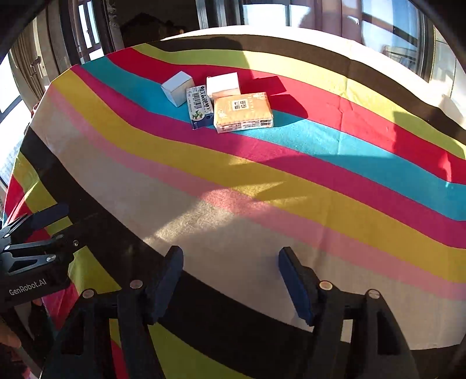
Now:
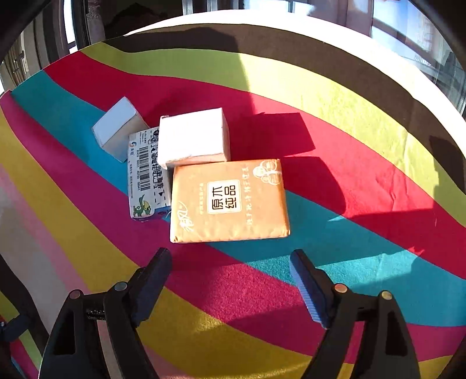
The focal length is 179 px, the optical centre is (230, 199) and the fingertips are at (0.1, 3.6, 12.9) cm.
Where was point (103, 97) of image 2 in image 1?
[156, 76]
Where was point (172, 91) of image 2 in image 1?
[204, 72]
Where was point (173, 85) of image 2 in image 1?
[204, 69]
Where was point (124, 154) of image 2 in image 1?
[181, 99]
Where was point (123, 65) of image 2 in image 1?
[167, 59]
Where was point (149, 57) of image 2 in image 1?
[184, 54]
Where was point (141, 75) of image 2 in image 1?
[180, 64]
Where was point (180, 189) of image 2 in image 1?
[218, 105]
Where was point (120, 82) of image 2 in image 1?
[166, 68]
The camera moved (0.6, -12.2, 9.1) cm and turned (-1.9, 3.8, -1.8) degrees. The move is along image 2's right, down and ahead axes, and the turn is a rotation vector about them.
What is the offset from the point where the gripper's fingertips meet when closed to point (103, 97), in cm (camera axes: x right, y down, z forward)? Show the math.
Match in image 1: (156, 76)
Lens distortion: too large to triangulate
Depth: about 15.1 cm
Right of the camera: about -15.7 cm
Down from the camera: about -12.6 cm
Offset = (right, down, depth) - fingertips = (-15.7, -12.6, 15.1) - (0.1, 3.6, 12.9) = (-15.8, -16.2, 2.2) cm
Would the fingertips close on that exact spot? no
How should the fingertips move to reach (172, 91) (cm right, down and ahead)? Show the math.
Match in image 1: (204, 72)
Lens distortion: too large to triangulate
Depth: about 14.8 cm
Right of the camera: about -5.8 cm
Down from the camera: about -10.8 cm
Offset = (right, down, depth) - fingertips = (-5.8, -10.8, 14.8) - (0.1, 3.6, 12.9) = (-5.9, -14.4, 1.9) cm
Would the fingertips close on that exact spot? no
